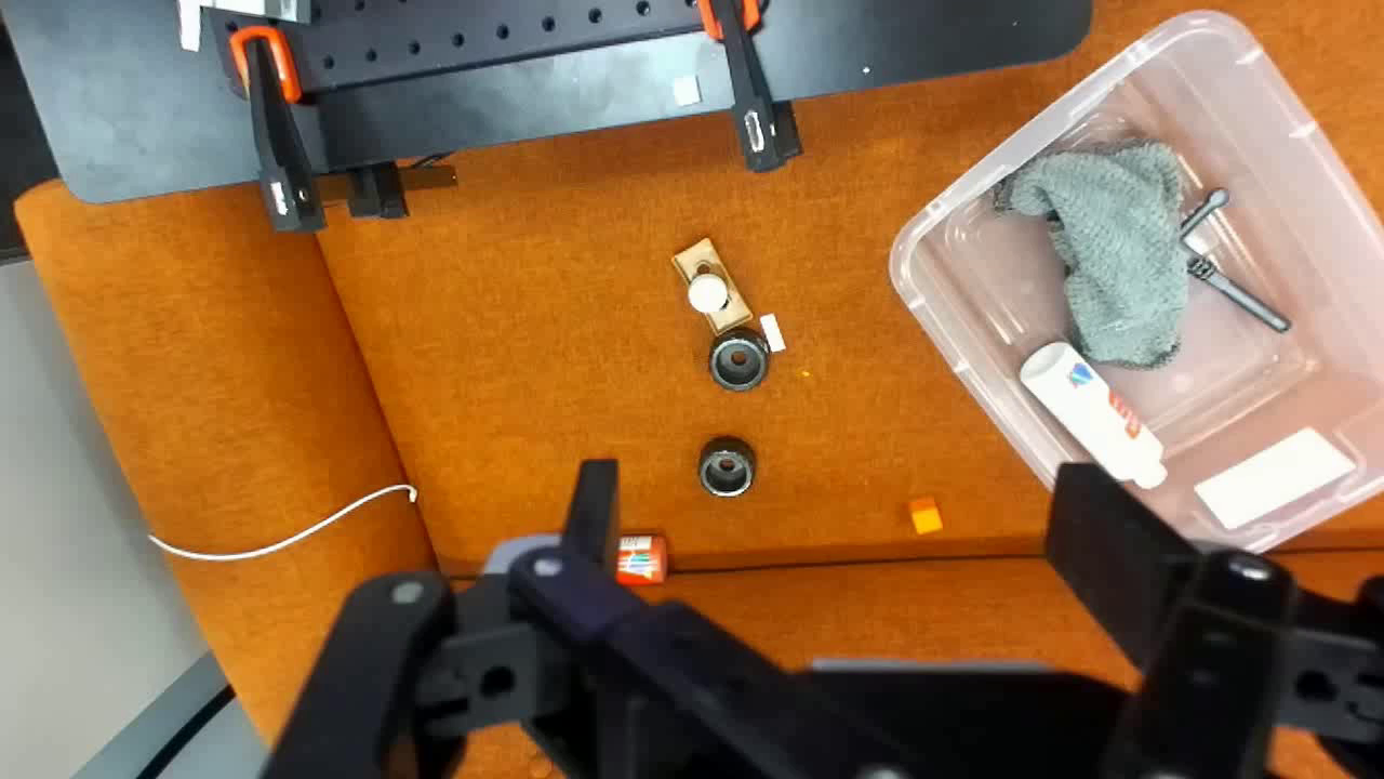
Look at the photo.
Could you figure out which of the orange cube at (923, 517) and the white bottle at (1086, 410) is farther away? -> orange cube
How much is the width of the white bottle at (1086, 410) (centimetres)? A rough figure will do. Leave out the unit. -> 5
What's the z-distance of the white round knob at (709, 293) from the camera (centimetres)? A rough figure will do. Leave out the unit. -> 74
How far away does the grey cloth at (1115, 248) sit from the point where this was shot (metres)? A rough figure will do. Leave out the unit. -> 0.66
